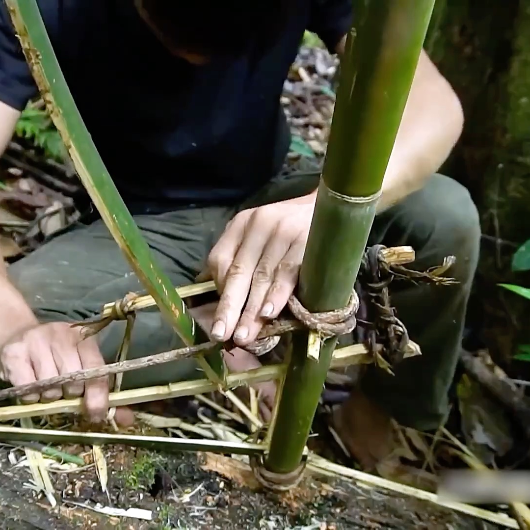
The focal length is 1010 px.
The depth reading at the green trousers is 138.5 centimeters.
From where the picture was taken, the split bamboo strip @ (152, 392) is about 92.2 centimeters away.
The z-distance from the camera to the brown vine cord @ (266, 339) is 83.9 centimeters.
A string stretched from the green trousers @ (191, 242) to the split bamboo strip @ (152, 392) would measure 48.6 centimeters.
